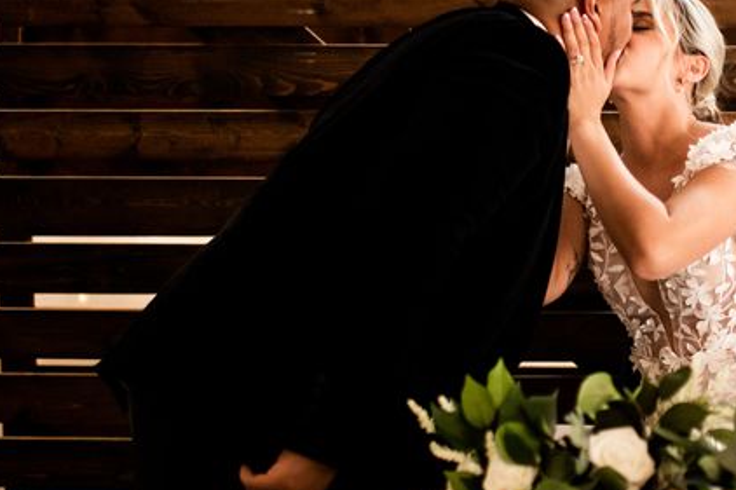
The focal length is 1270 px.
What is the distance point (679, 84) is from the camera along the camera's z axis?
2715 millimetres

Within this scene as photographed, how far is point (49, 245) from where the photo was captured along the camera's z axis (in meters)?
3.49

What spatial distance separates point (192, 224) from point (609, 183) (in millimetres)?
1391

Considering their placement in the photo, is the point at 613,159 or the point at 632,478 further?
the point at 613,159

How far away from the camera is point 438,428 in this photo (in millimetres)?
1564

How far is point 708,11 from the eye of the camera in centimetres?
284

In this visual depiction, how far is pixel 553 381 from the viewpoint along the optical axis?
332 centimetres

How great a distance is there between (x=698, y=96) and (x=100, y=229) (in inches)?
62.4

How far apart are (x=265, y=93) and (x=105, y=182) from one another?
18.8 inches

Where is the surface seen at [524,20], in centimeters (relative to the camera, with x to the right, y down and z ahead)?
(22, -32, 179)

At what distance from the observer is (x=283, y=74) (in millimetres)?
3277

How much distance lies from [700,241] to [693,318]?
342 mm

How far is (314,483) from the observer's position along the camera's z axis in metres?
1.81

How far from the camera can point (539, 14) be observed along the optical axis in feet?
6.76

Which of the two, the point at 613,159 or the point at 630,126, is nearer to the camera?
the point at 613,159

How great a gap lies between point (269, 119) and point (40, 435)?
3.70 feet

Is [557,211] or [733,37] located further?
[733,37]

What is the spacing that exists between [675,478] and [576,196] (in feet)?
4.41

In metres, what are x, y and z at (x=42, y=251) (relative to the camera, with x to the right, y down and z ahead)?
(-0.83, 0.01, 3.47)

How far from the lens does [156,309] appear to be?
1881 millimetres

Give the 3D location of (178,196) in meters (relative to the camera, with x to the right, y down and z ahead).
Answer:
(-0.47, -0.13, 3.36)

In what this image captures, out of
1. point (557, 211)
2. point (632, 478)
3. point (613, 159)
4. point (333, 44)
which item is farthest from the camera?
point (333, 44)

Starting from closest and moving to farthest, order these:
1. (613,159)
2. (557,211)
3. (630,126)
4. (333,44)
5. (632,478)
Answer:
(632,478) < (557,211) < (613,159) < (630,126) < (333,44)
